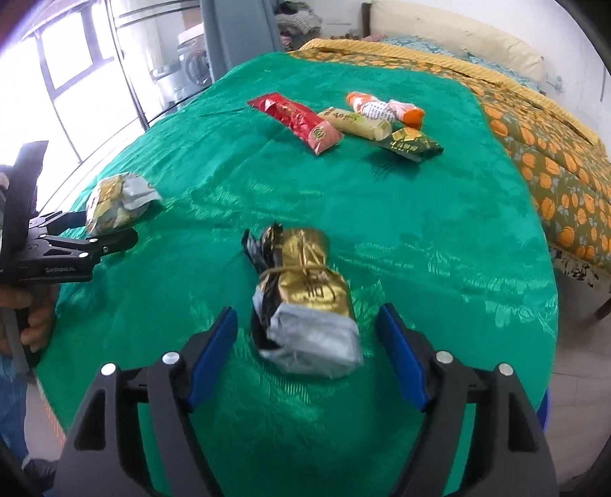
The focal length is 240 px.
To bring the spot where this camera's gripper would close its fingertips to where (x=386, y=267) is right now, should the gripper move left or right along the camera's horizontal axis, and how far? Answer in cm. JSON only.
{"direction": "right", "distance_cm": 4.7}

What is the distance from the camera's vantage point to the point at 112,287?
0.14 metres

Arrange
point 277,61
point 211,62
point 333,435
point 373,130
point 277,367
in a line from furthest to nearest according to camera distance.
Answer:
point 211,62 > point 277,61 > point 373,130 > point 277,367 > point 333,435

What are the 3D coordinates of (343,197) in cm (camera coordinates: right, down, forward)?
(3.0, -4.3, 17.5)

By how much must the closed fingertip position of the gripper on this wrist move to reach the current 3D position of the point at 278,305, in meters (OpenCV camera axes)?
(-0.012, -0.015, -0.034)

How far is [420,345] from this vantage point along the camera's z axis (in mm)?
77

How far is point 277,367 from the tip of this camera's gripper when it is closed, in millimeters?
34

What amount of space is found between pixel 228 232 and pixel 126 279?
0.309 feet

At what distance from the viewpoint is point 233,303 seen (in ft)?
0.42

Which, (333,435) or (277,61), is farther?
(277,61)

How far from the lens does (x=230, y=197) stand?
0.19 meters

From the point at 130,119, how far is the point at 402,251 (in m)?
3.39

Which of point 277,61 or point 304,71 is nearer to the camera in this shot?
point 304,71

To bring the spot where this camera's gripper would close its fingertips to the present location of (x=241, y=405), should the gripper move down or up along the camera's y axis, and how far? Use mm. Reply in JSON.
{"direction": "down", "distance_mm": 38}

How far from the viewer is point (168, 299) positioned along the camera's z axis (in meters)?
0.13

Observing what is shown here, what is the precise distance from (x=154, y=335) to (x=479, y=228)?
0.787 ft

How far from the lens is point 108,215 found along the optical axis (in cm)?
15.7

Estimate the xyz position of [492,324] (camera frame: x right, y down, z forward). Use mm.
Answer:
(110, 41, 100)

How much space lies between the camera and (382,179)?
0.609 feet

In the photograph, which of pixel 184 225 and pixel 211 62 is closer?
pixel 184 225

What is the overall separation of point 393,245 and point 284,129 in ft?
0.68

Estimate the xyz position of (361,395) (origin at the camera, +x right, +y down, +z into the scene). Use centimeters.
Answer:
(2.7, 6.6, 9.4)

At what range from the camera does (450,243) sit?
139 millimetres

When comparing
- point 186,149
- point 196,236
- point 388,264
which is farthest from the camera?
point 186,149

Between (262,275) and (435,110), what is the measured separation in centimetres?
39.5

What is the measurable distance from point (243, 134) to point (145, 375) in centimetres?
28.6

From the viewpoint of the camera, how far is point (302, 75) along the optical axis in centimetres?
44.8
